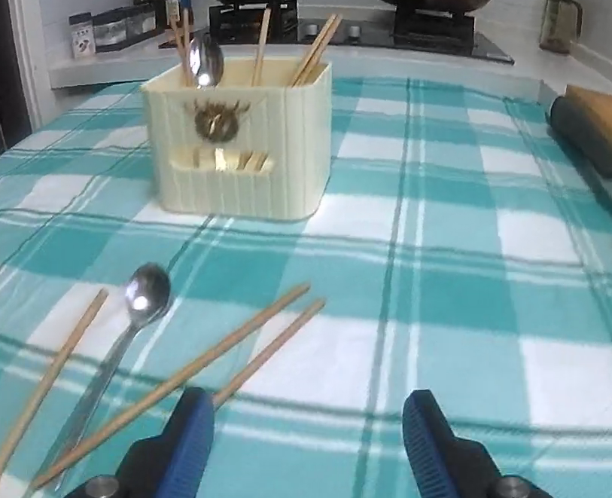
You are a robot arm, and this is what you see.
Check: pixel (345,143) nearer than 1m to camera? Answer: Yes
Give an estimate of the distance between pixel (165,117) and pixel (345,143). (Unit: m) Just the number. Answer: 0.260
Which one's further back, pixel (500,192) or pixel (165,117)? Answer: pixel (500,192)
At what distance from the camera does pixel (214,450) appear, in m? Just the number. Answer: 0.231
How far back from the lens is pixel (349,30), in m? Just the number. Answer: 0.885
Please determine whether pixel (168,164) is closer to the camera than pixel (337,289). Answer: No
